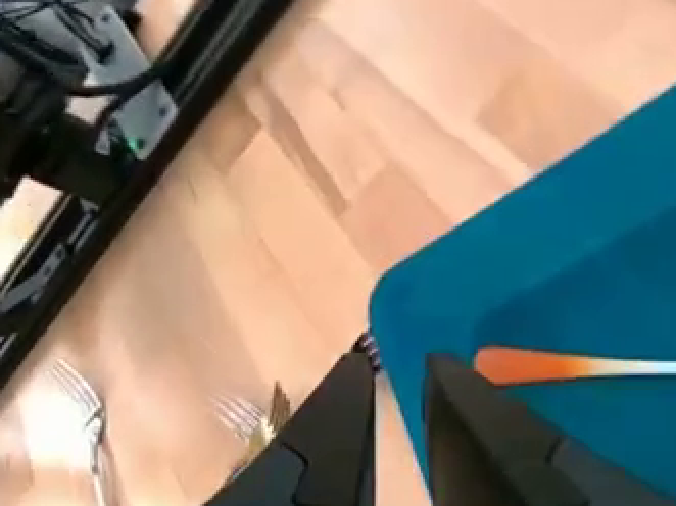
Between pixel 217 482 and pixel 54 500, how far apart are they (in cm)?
18.3

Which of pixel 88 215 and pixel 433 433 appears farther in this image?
pixel 88 215

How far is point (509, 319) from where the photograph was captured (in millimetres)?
310

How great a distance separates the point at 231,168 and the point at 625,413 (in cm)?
30.7

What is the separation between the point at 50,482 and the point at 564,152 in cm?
44.5

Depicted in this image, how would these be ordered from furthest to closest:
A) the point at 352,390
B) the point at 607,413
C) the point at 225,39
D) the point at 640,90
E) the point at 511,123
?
1. the point at 225,39
2. the point at 511,123
3. the point at 640,90
4. the point at 607,413
5. the point at 352,390

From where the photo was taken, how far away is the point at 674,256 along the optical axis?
0.28 metres

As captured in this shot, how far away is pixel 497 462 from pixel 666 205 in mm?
249

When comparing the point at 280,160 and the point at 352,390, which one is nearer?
the point at 352,390

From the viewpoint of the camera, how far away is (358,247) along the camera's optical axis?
0.39 meters

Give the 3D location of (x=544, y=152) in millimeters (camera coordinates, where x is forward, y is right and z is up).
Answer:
(333, 101, 50)

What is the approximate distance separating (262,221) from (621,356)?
9.50 inches

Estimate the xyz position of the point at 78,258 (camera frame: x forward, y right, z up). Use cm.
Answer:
(54.2, -21.1, -0.4)

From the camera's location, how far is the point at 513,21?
36.6 cm

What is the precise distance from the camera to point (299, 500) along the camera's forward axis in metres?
0.06

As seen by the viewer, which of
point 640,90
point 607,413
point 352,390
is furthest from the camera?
point 640,90

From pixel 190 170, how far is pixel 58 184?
3.84 inches

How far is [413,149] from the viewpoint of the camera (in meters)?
0.38

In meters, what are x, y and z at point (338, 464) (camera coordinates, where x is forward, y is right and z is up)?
(0.069, 0.000, -0.022)

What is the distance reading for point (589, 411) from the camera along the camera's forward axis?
0.28 meters

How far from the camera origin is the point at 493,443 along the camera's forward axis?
7.4 centimetres

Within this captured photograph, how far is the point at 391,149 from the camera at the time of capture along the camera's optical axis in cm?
39.2
